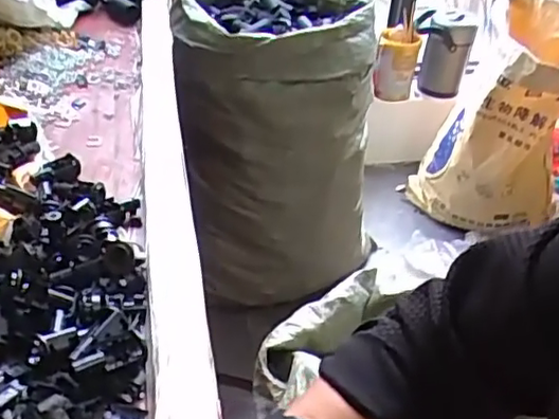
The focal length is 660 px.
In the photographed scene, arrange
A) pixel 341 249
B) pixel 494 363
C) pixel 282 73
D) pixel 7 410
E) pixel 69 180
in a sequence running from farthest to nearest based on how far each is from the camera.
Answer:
pixel 341 249
pixel 282 73
pixel 69 180
pixel 7 410
pixel 494 363

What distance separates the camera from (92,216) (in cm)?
63.7

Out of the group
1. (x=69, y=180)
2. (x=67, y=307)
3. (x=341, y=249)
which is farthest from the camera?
(x=341, y=249)

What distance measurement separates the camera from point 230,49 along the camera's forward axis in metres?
1.089

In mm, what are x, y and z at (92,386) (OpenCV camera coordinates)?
(-131, 125, 454)

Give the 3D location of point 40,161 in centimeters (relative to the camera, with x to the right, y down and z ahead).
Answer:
(-26.4, -5.3, 71.7)

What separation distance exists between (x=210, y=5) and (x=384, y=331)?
3.526 ft

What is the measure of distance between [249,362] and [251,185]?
1.544ft

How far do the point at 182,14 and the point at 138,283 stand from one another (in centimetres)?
77.4

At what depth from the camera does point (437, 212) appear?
179.5 cm

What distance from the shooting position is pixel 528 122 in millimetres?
1470

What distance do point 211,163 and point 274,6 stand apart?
0.346m

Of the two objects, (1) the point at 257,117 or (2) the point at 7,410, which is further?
(1) the point at 257,117

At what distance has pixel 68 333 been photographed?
47.9cm

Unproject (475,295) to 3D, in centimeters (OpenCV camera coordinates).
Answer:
(10.0, 4.4, 33.7)

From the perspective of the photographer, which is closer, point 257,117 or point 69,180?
point 69,180

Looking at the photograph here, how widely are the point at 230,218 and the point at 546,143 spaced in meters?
0.759

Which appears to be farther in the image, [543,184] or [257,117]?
[543,184]

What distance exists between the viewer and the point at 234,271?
1.396m

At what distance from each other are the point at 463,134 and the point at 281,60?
0.665 metres

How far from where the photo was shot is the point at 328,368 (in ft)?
1.208

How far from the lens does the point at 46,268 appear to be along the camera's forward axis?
1.807 feet

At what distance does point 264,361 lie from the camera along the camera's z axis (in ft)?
2.341
